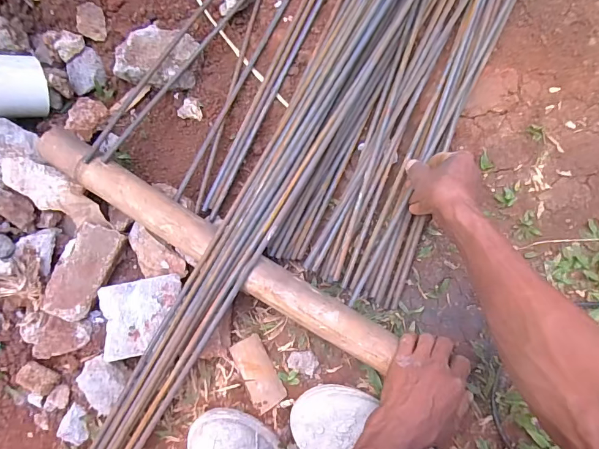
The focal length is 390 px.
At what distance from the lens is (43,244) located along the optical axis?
0.541 meters

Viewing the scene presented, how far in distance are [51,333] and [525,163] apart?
682mm

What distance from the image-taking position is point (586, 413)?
0.268 metres

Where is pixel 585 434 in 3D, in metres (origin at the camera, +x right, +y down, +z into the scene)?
(0.195, 0.143, 0.264)

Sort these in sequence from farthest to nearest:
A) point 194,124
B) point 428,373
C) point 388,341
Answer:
point 194,124 > point 388,341 > point 428,373

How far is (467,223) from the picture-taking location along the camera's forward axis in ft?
1.249

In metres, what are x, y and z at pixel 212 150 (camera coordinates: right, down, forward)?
(-0.124, -0.106, 0.557)

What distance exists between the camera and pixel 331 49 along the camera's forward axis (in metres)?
0.543

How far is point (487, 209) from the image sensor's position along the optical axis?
51.7cm

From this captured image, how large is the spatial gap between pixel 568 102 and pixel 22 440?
87.8cm

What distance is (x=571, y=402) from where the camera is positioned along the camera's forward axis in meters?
0.276

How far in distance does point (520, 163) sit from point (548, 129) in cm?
5.7

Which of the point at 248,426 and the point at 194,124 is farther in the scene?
the point at 194,124

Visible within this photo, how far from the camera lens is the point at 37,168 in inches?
20.93

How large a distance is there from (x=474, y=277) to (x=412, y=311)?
147 mm

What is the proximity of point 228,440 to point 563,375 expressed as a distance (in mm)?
358

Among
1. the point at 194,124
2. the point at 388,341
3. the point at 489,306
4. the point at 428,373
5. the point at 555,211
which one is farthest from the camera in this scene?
the point at 194,124

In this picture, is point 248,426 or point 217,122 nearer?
point 248,426

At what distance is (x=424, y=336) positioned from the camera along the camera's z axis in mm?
445

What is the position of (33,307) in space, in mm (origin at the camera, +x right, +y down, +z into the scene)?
(-357, 112, 521)

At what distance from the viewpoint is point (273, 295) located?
1.532 feet

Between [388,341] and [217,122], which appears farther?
[217,122]

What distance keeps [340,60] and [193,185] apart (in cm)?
27.2
